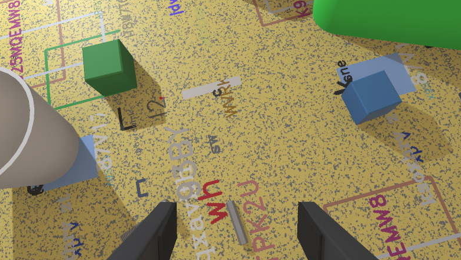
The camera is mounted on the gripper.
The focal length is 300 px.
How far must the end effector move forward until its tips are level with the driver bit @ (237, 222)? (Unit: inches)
about 2.7 inches

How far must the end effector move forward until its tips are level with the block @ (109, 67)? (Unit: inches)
about 4.1 inches

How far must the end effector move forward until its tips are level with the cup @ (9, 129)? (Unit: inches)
about 4.3 inches

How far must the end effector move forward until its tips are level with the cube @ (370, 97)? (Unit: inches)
about 3.0 inches

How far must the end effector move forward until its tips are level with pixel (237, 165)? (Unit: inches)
about 3.6 inches

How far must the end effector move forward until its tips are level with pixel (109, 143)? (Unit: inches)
about 4.4 inches

